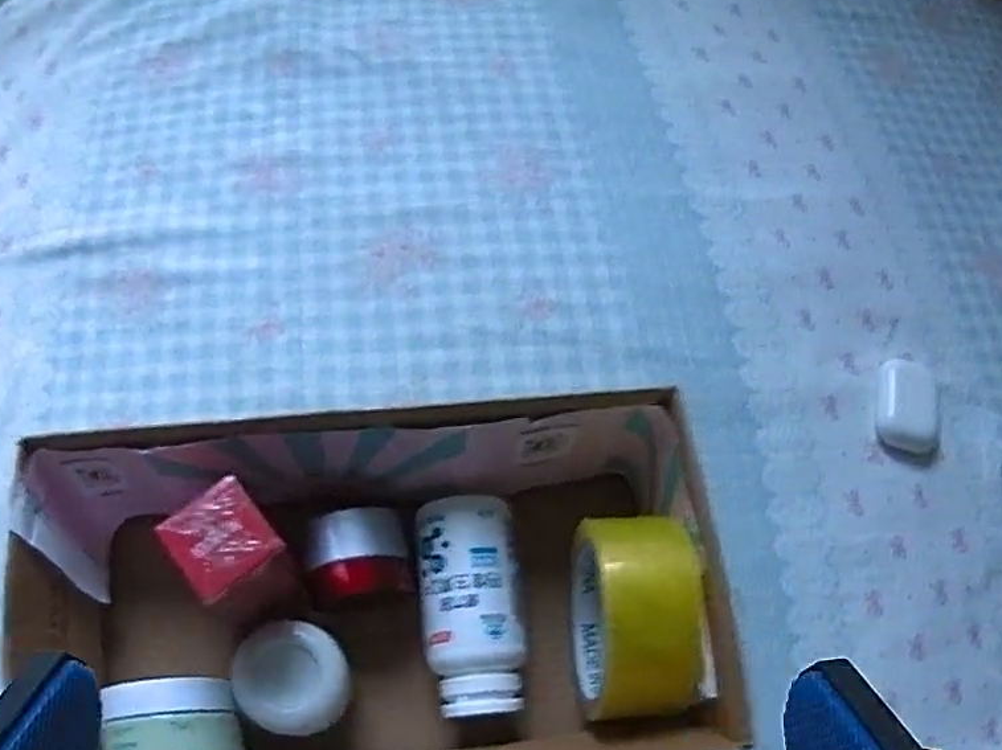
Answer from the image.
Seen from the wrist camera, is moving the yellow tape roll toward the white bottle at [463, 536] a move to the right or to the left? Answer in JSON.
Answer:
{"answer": "left"}
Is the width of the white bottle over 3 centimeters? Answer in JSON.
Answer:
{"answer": true}
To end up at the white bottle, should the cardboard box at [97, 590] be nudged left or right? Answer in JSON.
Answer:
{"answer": "right"}
